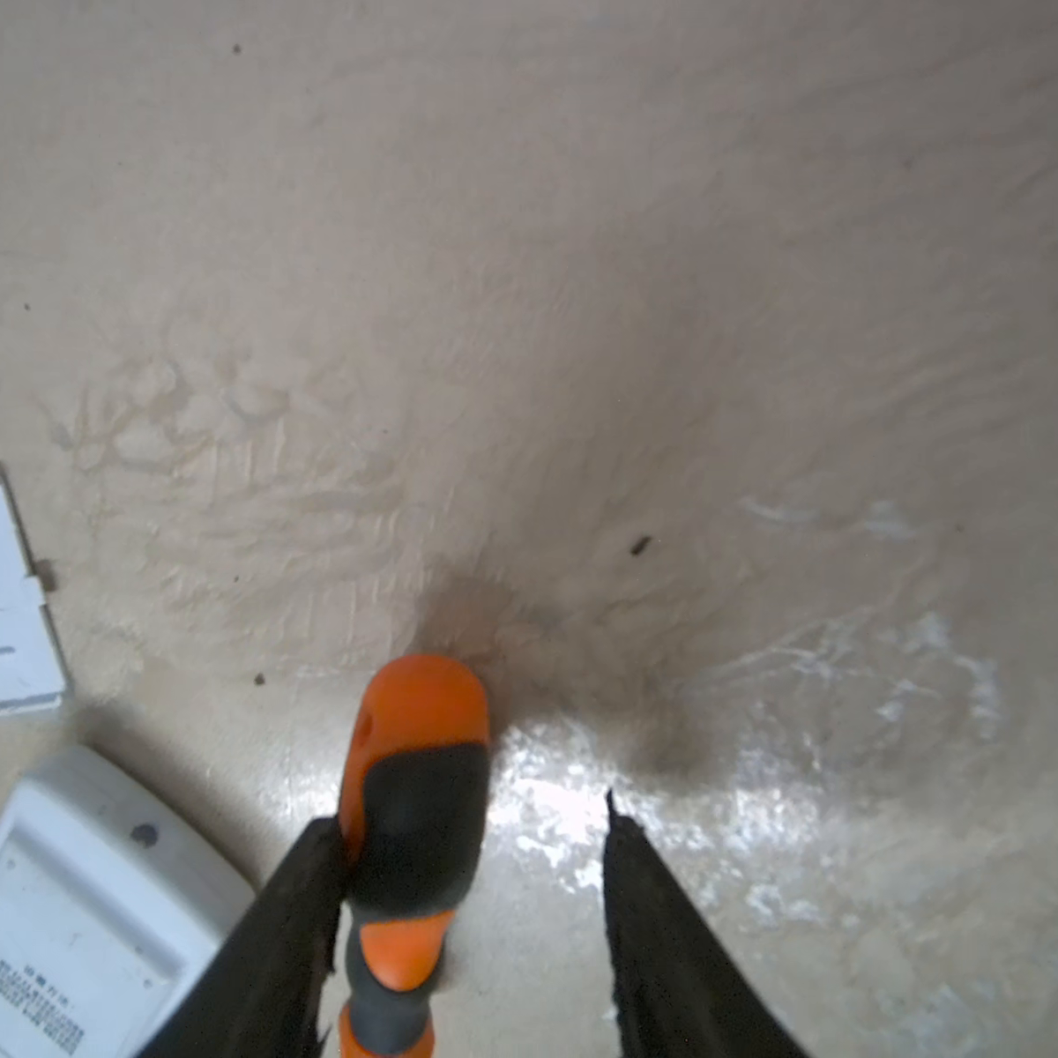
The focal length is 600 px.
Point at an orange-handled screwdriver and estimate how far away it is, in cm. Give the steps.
Position in the image: (415, 773)
Opposite edges: (347, 854), (477, 861)
Apparent span = sqrt((477 - 347)^2 + (861 - 854)^2) = 130 px
True span: about 1.9 cm
Depth = focal length * true span / apparent span = 600 * 1.9 / 130 = 8.8 cm
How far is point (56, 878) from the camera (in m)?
0.12
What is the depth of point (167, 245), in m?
0.11
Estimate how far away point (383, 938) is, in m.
0.09
